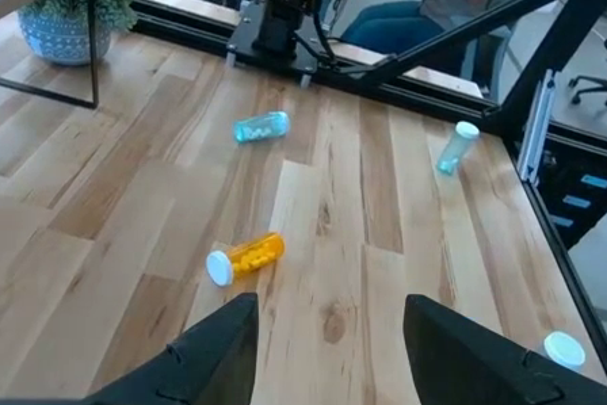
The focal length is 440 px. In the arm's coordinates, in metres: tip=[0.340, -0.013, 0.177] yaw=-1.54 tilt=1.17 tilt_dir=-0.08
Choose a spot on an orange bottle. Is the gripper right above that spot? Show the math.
Orange bottle: at (245, 258)
Spot straight below the gripper: below the image
Gap right in the image: about -0.014 m
Gap up in the image: about 0.179 m
Image right, in the arm's axes = (cos(yaw), sin(yaw)) = (cos(-1.54), sin(-1.54)) = (0.031, -1.000)
Image up, in the arm's axes = (-sin(yaw), cos(yaw)) = (1.000, 0.031)
Move = gap right * image right + gap up * image up = -0.014 * (0.031, -1.000) + 0.179 * (1.000, 0.031) = (0.179, 0.020) m
Goal = tip + move = (0.340, -0.013) + (0.179, 0.020) = (0.519, 0.007) m
Length of the move = sqrt(0.179^2 + 0.020^2) = 0.180 m
Lined up (within 0.02 m)? 0.180 >= 0.02, so no
